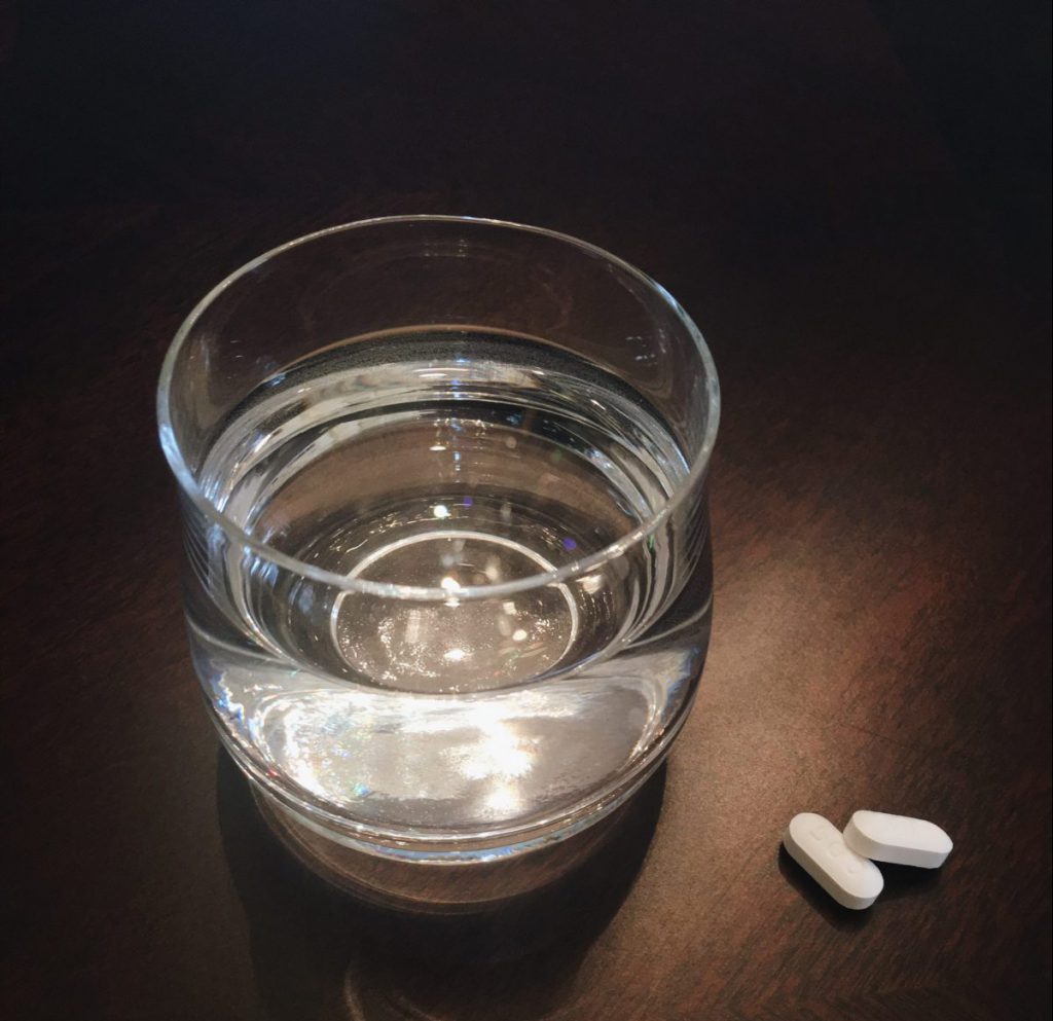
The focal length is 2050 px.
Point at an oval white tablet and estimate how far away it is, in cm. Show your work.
Location: (897, 839)
Endpoints: (844, 829), (950, 850)
Size in the image = sqrt((950 - 844)^2 + (850 - 829)^2) = 108 px
True size: about 1.6 cm
Depth = focal length * true size / size in the image = 2050 * 1.6 / 108 = 30.4 cm
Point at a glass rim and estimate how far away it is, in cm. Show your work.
Location: (397, 588)
Endpoints: (161, 429), (713, 437)
Size in the image = sqrt((713 - 161)^2 + (437 - 429)^2) = 552 px
True size: about 7.6 cm
Depth = focal length * true size / size in the image = 2050 * 7.6 / 552 = 28.2 cm
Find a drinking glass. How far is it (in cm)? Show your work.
Location: (442, 532)
Endpoints: (422, 216), (469, 863)
Size in the image = sqrt((469 - 422)^2 + (863 - 216)^2) = 649 px
True size: about 10.6 cm
Depth = focal length * true size / size in the image = 2050 * 10.6 / 649 = 33.5 cm
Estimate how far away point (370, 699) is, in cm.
29.6
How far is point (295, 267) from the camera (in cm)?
34.1
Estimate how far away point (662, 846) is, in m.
0.317
